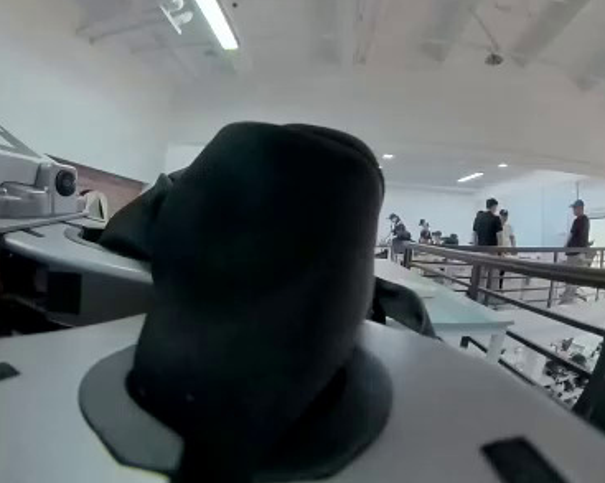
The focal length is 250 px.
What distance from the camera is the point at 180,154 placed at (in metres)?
3.25

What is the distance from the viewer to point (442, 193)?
19.244ft

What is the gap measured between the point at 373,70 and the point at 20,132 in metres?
4.18

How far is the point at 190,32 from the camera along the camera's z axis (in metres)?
1.93

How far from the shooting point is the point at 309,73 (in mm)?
2990

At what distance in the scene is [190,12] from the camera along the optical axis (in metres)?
1.39

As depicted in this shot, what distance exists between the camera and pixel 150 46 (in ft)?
6.75

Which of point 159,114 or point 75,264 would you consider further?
point 159,114

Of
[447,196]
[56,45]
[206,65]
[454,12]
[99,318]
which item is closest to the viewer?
[99,318]

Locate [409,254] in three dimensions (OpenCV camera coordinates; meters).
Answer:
(1.336, 0.196, 3.172)

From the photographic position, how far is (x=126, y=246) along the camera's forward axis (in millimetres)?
97

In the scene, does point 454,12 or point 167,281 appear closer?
point 167,281

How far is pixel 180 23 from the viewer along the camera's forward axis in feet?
4.66

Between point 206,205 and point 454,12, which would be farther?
point 454,12

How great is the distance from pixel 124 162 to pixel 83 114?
2.821ft

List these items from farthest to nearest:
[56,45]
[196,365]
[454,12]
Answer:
1. [454,12]
2. [56,45]
3. [196,365]

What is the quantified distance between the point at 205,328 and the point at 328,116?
3.50m

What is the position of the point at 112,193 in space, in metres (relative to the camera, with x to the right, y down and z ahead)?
(-2.346, -0.493, 2.509)

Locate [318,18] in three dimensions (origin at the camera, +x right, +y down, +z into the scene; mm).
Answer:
(312, -2428, 2112)

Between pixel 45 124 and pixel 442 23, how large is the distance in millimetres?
4455

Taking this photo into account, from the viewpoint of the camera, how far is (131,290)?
0.297ft

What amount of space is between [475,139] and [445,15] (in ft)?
5.61

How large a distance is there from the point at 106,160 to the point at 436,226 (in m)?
6.67
